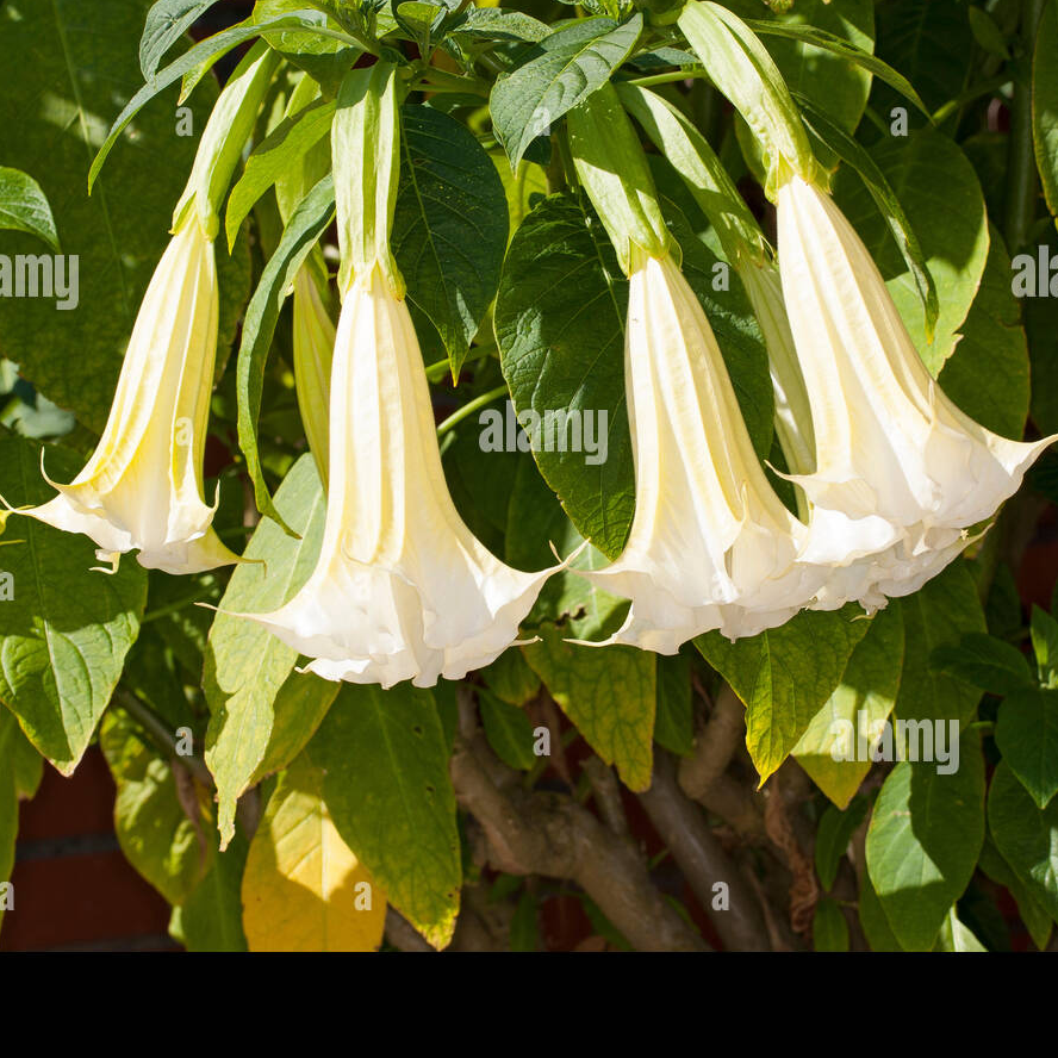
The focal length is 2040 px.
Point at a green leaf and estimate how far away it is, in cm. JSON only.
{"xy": [58, 154], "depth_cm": 102.3}
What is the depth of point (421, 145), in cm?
83.6
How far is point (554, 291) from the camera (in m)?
0.840
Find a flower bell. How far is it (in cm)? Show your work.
Position in the image: (389, 464)
Edges: (356, 73), (408, 677)
Size in pixels = √((408 − 356)² + (677 − 73)²) = 606 px
Actual size ≈ 22.0 cm
Distance = focal length × actual size / size in pixels = 2040 × 22.0 / 606 = 74.1 cm
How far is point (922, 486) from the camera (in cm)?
73.8
